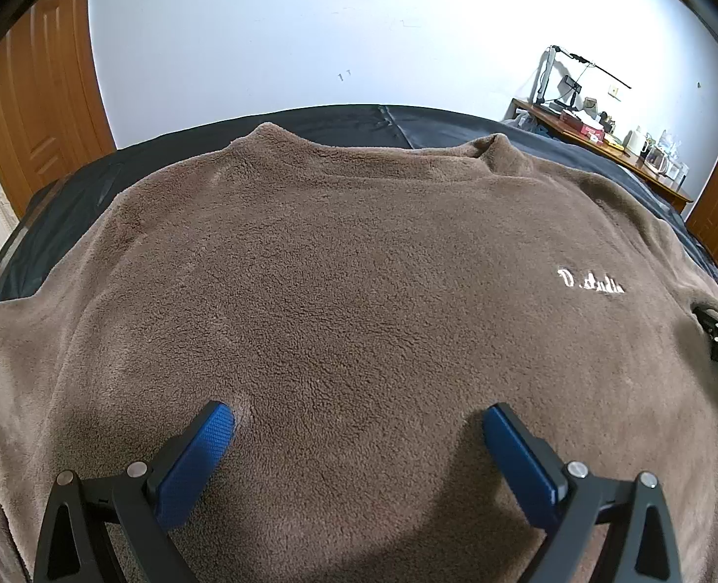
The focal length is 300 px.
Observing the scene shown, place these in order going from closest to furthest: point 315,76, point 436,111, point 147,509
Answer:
point 147,509, point 436,111, point 315,76

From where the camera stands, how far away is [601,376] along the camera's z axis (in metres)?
0.12

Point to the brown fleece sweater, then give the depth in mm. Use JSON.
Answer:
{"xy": [364, 287], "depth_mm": 147}

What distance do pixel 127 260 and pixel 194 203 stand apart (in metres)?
0.06

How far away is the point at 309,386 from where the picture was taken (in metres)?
0.11

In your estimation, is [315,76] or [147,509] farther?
[315,76]

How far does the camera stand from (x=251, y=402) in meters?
0.11

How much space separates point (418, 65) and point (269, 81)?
707 millimetres

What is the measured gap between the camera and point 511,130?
0.37 m

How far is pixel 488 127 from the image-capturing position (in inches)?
14.20

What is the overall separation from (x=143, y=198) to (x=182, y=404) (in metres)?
0.15

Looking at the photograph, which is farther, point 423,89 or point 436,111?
point 423,89

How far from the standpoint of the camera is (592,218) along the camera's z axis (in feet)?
0.71

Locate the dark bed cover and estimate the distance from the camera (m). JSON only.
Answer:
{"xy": [393, 123], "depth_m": 0.334}

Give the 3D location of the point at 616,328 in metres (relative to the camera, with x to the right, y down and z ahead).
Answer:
(0.166, 0.020, 0.139)

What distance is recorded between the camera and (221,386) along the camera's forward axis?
110 mm

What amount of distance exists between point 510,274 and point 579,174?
0.23 metres

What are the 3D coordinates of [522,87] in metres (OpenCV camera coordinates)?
(0.910, -1.174, 1.209)

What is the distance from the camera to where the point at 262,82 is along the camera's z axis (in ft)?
3.59
